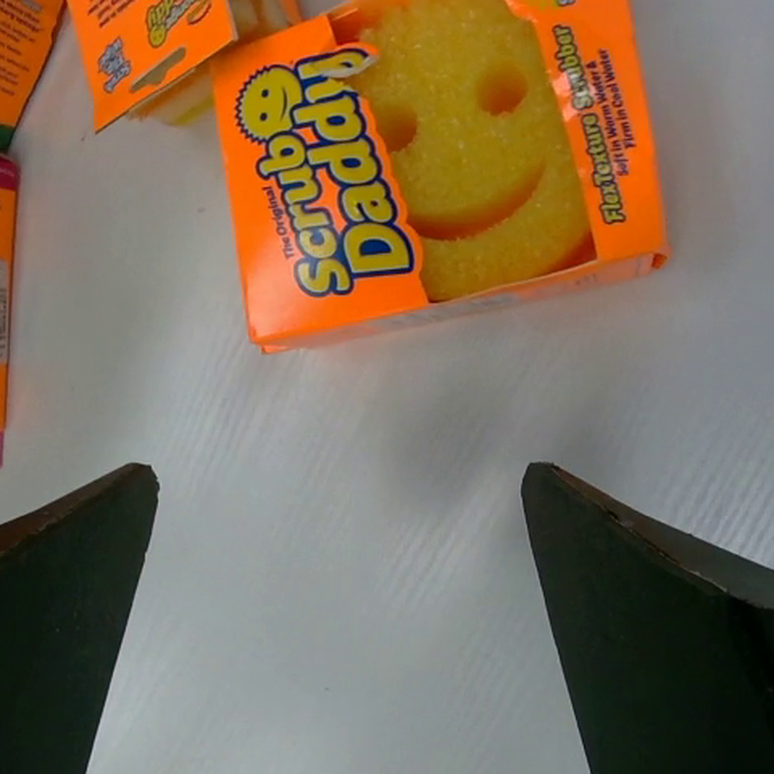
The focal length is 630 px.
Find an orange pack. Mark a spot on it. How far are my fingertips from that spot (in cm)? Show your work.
Where the fingertips would meet: pixel (335, 478), depth ~ 14.9 cm
Orange pack: pixel (439, 160), depth ~ 19.3 cm
Ahead = object depth - fingertip depth = 19.3 - 14.9 = 4.4 cm
Right of the fingertips ~ 3.1 cm
Down from the fingertips ~ -9.1 cm
Distance = sqrt(ahead**2 + right**2 + down**2) = sqrt(4.4**2 + 3.1**2 + (-9.1)**2) = 10.6 cm
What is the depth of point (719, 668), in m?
0.073
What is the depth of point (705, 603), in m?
0.076
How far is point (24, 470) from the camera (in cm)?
30.5
